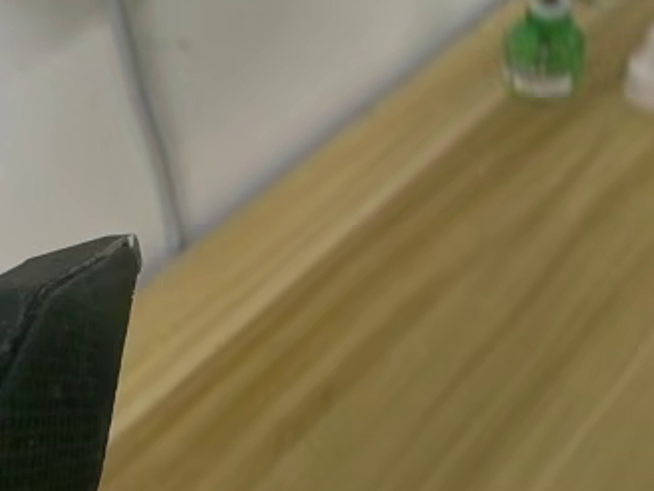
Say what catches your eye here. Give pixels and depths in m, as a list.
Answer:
- small white cap (651, 68): 0.417 m

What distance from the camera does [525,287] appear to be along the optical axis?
369mm

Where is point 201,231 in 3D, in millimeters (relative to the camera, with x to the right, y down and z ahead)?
(-61, -8, 389)

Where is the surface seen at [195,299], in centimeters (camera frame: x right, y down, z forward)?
(-6.3, 2.5, 38.4)

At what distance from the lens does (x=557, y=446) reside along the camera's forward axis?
1.035ft

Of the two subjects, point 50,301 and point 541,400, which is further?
point 541,400

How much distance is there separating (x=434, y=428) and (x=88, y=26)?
0.206 meters

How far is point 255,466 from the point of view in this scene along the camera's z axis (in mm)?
326

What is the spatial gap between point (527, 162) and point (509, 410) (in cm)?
15.1

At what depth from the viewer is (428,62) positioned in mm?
468

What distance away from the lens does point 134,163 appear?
32.9 centimetres

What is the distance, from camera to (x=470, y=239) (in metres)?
0.391

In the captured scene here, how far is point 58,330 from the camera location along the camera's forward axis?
76 mm

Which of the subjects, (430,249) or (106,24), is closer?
(106,24)

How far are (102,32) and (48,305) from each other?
225 mm

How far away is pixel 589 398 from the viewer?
0.327 m

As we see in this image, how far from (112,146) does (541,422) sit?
207 mm

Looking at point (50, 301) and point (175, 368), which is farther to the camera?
point (175, 368)
